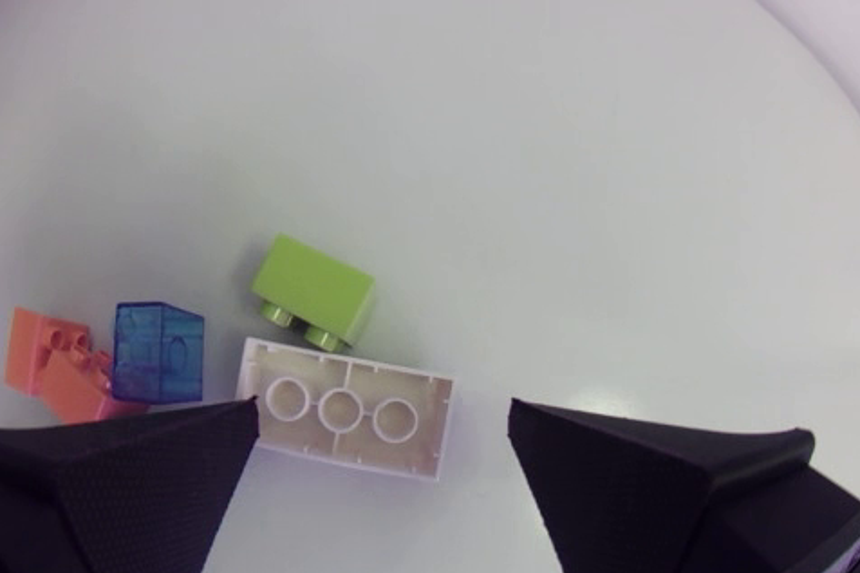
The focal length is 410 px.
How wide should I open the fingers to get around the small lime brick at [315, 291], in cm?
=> ~2.1 cm
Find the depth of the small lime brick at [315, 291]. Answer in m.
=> ~0.110 m
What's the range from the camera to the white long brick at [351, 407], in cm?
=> ~11.7 cm
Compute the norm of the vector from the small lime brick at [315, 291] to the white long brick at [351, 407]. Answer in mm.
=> ~35 mm
